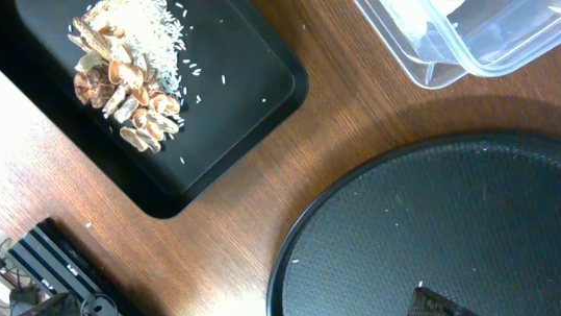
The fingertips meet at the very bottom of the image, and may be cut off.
Tell me if the black tray located at 16,29 is further right than the fingers. True or false? Answer: false
What's the z-distance of the black tray located at 16,29 from the camera (cm)? Answer: 31
